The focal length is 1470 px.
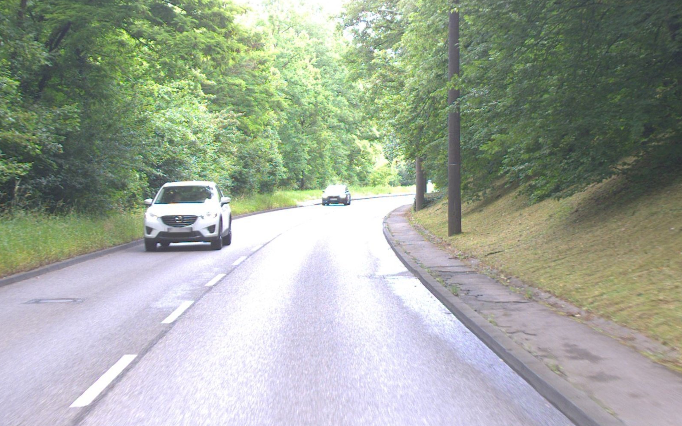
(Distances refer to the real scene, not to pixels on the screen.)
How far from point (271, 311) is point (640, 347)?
6441mm

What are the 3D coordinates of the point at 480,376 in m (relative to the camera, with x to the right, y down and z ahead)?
(1.13, 1.32, 11.96)

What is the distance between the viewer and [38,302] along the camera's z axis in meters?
19.5

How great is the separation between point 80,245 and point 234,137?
114 feet

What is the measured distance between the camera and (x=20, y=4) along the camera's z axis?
34980 mm

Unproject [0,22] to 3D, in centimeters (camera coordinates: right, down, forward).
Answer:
(-759, -423, 3277)

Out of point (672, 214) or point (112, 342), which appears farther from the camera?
point (672, 214)

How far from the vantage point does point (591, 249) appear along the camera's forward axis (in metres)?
23.0

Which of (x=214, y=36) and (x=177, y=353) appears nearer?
(x=177, y=353)

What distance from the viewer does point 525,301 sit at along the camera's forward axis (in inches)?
699

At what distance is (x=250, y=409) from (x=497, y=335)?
4607mm

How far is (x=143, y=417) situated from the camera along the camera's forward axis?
9750mm

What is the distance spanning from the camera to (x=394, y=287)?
2229cm

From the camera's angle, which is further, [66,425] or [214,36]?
[214,36]

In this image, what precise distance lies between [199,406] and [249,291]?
35.6 feet

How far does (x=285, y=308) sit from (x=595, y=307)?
14.0ft

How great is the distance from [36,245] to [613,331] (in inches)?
562

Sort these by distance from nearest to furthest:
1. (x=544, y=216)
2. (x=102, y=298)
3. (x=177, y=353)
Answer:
1. (x=177, y=353)
2. (x=102, y=298)
3. (x=544, y=216)

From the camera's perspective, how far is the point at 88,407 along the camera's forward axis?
10127mm

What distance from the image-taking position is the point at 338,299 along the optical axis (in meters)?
20.0

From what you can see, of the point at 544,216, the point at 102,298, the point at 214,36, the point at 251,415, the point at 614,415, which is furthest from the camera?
the point at 214,36

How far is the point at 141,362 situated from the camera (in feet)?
42.0

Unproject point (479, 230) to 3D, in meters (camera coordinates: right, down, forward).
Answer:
(3.43, 0.44, 36.47)
